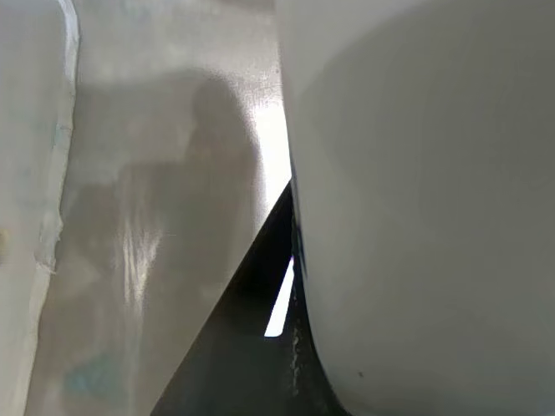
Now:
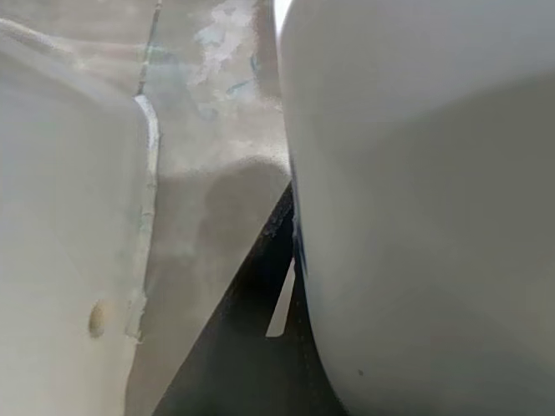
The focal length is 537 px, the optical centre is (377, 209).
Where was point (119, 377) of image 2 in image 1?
[30, 309]
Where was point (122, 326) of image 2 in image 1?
[31, 253]
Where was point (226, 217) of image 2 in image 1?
[157, 136]
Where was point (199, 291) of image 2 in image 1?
[123, 218]
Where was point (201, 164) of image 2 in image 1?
[128, 73]
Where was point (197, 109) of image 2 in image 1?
[125, 7]
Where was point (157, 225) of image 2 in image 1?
[76, 140]
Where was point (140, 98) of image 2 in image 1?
out of view
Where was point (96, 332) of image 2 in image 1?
out of view
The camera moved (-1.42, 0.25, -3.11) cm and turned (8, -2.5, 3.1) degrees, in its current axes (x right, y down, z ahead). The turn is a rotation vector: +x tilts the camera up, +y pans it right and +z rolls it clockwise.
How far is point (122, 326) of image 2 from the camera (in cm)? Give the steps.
Match in image 1: (31, 253)
Lens distortion: small
Corrected for the turn = (31, 253) rotated by (-8, 2.5, -3.1) degrees = (61, 346)
Disparity in x = 61 - 122 = -61 px
Pixels from centre = 61 - 377 = -316 px
Depth = (focal length · move right - pixels from centre · move ahead) / disparity = (537 · (-1.42) - (-316) · (-3.11)) / (-61) = (-762.54 - 982.76) / (-61) = -1745.3 / (-61) = 28.6 cm
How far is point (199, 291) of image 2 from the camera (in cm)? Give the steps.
Match in image 1: (123, 218)
Lens distortion: small
Corrected for the turn = (123, 218) rotated by (-8, 2.5, -3.1) degrees = (151, 306)
Disparity in x = 151 - 199 = -48 px
Pixels from centre = 151 - 377 = -226 px
Depth = (focal length · move right - pixels from centre · move ahead) / disparity = (537 · (-1.42) - (-226) · (-3.11)) / (-48) = (-762.54 - 702.86) / (-48) = -1465.4 / (-48) = 30.5 cm
